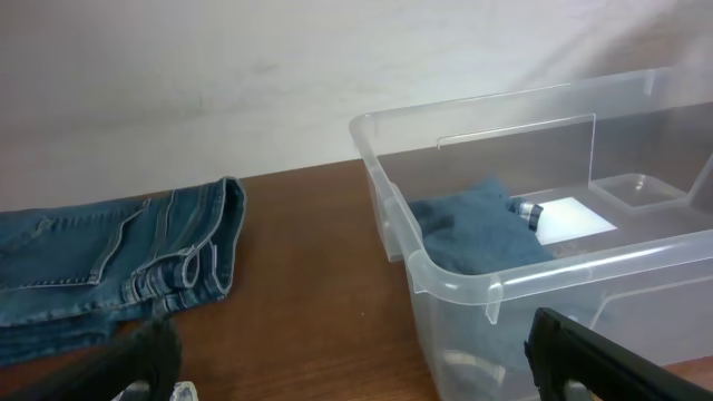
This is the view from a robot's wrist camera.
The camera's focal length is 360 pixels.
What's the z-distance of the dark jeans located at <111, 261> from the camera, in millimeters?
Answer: Roughly 370 millimeters
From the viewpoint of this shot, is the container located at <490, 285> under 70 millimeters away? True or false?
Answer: False
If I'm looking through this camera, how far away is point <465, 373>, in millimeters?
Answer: Roughly 205 millimeters
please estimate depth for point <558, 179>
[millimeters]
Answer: Roughly 454 millimeters
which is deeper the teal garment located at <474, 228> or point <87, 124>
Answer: Point <87, 124>
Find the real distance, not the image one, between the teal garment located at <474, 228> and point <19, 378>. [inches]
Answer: Roughly 16.3 inches
